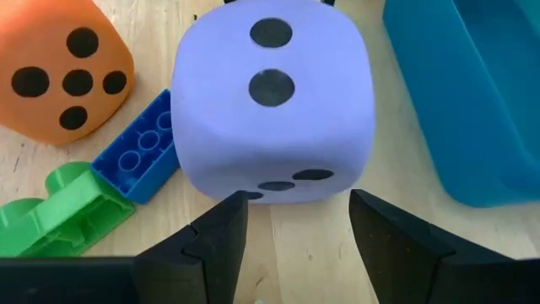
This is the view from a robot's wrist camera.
**Question:** If I put my fingers on the left side of the rounded purple foam die @ (272, 108), from the camera's view, are they between the rounded purple foam die @ (272, 108) and the blue brick @ (136, 164)?
**Answer:** yes

**Question:** If you cut the picture in two and binned the half with the blue brick @ (136, 164), which half, left or right, did you bin?
**Answer:** left

